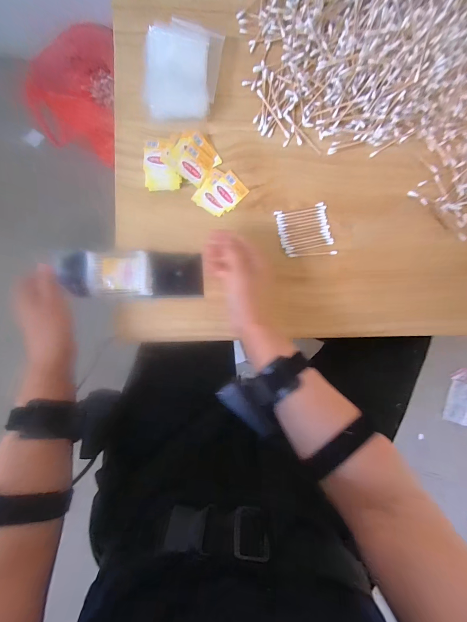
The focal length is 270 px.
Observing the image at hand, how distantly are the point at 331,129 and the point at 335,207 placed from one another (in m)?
0.108

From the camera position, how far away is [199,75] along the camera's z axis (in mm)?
356

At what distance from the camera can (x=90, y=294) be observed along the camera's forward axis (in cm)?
33.5

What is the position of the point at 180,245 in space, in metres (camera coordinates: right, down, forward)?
(-0.070, -0.088, 0.365)

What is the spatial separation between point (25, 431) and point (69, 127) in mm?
874

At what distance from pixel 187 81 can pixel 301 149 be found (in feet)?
0.564

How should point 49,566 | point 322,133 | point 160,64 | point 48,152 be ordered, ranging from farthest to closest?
point 48,152, point 322,133, point 160,64, point 49,566

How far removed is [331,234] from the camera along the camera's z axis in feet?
1.276

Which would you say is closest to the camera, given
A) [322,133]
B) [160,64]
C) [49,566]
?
[49,566]

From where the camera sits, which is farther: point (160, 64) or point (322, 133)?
point (322, 133)

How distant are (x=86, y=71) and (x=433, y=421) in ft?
5.932

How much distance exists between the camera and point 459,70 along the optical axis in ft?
1.218

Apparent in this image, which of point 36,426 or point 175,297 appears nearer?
point 36,426

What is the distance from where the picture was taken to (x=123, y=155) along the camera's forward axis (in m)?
0.361

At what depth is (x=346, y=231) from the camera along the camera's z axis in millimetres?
392

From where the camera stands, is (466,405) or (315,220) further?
(466,405)

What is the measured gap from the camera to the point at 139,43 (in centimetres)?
35.8

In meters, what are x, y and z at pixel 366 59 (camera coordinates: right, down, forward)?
(0.166, -0.314, 0.341)

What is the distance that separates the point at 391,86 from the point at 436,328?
0.362m

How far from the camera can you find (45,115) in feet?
2.403

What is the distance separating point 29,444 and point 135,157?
0.354 m

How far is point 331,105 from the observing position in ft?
1.241

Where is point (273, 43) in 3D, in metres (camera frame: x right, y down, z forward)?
(0.056, -0.372, 0.378)
